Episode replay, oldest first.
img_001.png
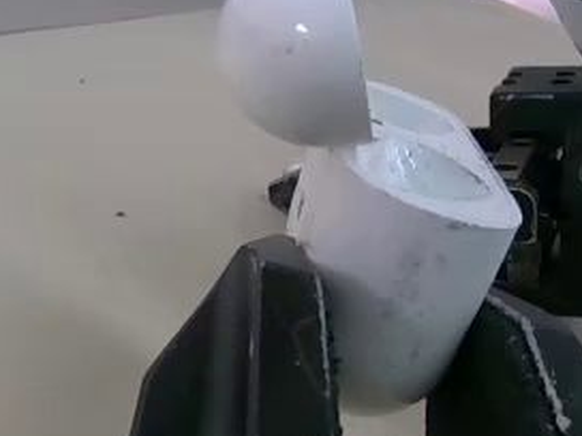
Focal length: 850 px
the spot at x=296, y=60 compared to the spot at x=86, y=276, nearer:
spot at x=296, y=60
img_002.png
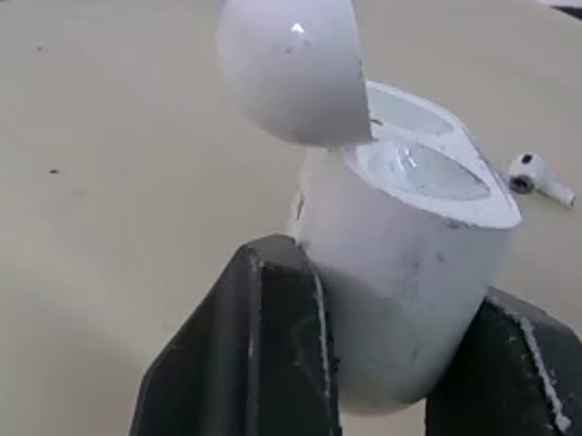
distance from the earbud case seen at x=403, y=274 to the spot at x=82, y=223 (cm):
16.9
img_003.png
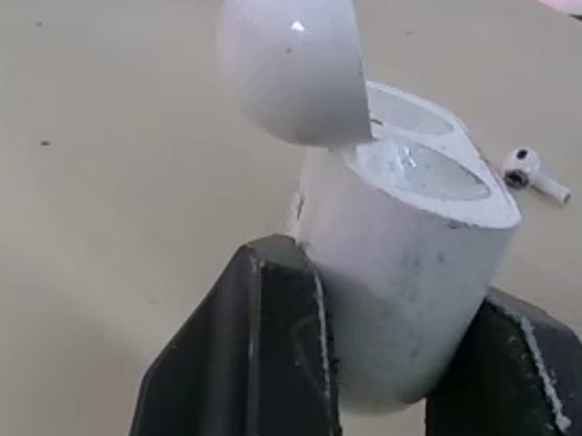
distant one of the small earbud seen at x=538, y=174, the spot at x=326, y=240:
small earbud seen at x=538, y=174
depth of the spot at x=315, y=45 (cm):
7.6
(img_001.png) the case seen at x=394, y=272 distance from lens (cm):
7.8
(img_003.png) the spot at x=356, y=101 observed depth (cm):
7.9
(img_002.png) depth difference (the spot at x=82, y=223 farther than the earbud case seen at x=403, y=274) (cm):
15.4
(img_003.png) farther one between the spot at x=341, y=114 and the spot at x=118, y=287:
spot at x=118, y=287
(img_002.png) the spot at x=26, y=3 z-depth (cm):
37.8
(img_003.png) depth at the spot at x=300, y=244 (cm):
8.7
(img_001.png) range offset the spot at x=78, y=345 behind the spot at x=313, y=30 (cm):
10.1
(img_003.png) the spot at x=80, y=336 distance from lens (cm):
18.2
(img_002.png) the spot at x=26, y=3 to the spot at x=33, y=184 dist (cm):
16.4
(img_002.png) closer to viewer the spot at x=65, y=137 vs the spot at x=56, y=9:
spot at x=65, y=137
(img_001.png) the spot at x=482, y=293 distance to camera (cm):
8.0
